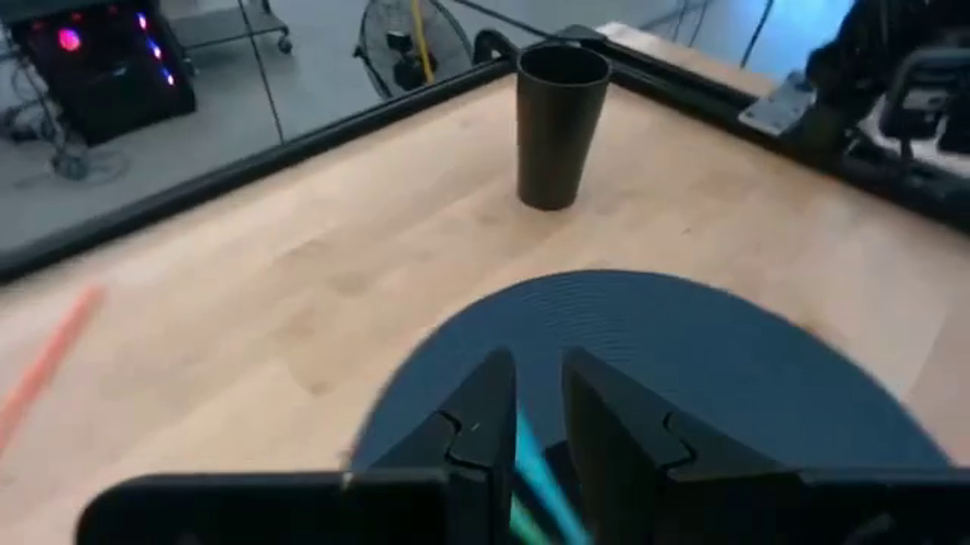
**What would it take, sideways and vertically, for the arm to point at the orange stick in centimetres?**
Left: 32.5 cm, down: 12.6 cm

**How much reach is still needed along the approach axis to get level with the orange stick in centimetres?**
19.7 cm

